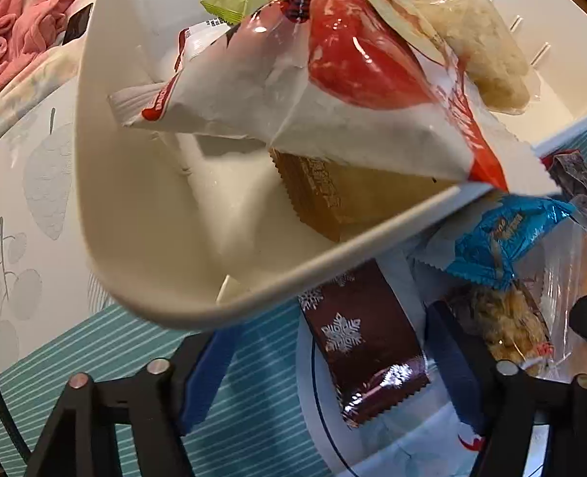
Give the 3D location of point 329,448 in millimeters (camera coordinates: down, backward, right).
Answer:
(86, -101, 12)

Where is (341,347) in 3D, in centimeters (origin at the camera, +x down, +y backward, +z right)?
(4.0, -10.4, 1.7)

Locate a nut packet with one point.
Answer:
(507, 323)

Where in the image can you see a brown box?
[346,191]

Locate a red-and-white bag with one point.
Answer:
(331,94)

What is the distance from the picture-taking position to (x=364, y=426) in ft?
0.339

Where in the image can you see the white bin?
(136, 191)

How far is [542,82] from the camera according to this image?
6.01 inches

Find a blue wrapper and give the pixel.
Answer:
(502, 240)

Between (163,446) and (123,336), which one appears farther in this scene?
(123,336)

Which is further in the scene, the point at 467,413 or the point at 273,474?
the point at 273,474

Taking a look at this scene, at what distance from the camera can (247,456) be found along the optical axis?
10.0cm

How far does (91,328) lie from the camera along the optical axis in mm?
114

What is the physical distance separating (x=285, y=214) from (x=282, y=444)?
9.6cm

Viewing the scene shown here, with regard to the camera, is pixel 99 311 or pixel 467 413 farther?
pixel 99 311

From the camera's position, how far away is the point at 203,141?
0.448ft

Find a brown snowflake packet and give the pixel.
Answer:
[360,338]

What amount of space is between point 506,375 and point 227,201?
121mm

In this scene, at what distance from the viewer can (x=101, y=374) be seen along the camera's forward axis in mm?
108

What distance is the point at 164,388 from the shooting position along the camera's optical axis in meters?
0.069

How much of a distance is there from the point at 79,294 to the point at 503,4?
356mm

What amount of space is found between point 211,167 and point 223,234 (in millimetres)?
33

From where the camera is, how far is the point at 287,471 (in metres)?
0.097
